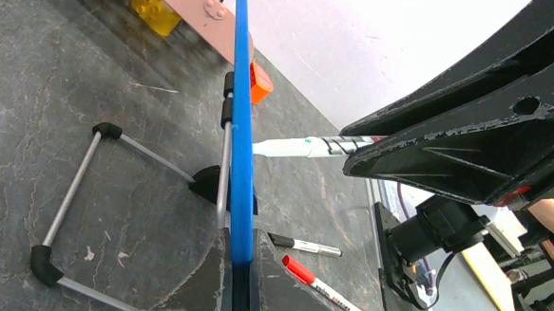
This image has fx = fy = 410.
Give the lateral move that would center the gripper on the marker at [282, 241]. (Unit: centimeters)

3.8 centimeters to the right

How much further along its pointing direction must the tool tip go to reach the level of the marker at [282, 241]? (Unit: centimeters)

15.0 centimeters

